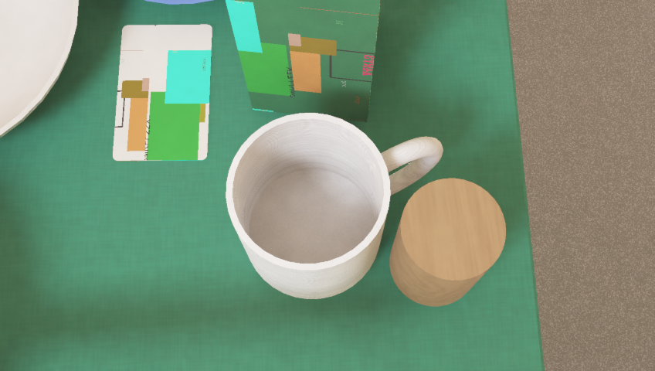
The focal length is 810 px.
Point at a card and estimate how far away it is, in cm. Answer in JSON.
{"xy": [163, 93], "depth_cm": 47.2}
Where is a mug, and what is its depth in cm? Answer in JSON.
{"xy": [317, 200], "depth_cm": 44.9}
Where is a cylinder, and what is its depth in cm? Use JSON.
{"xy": [446, 241], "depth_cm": 36.7}
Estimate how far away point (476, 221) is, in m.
0.369
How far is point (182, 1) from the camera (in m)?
0.467
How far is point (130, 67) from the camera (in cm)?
47.7
